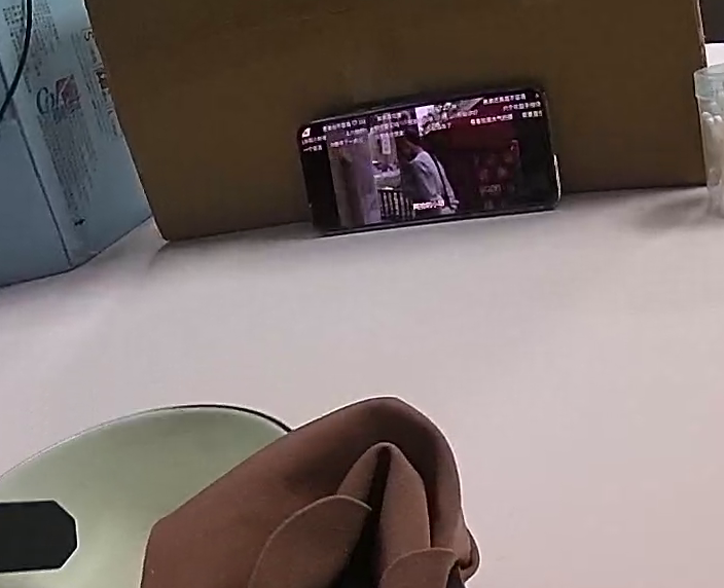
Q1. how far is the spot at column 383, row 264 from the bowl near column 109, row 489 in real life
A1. Roughly 26.1 cm

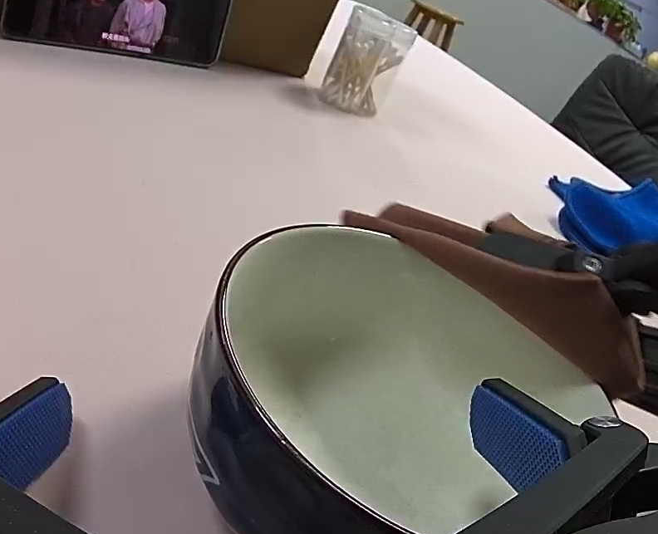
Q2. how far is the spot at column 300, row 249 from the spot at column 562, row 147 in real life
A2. Roughly 74.5 cm

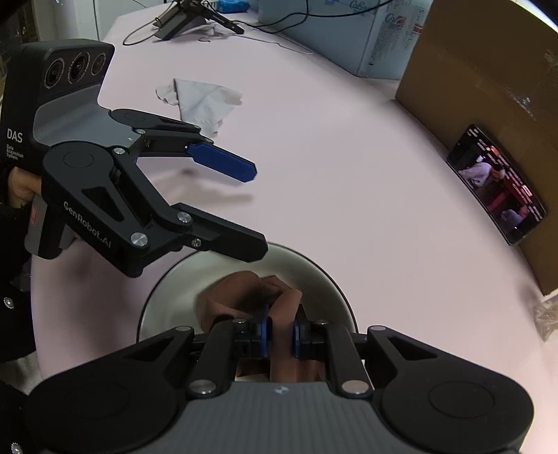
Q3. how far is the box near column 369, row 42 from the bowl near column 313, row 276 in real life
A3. Roughly 47.0 cm

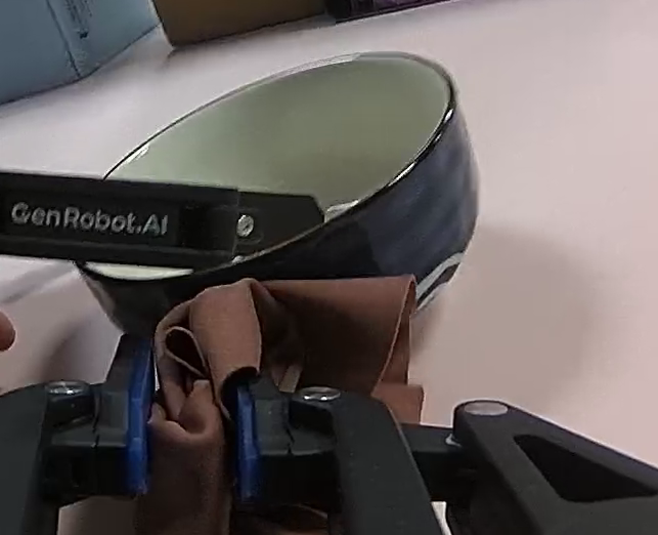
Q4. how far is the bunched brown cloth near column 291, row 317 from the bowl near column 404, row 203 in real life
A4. Roughly 3.5 cm

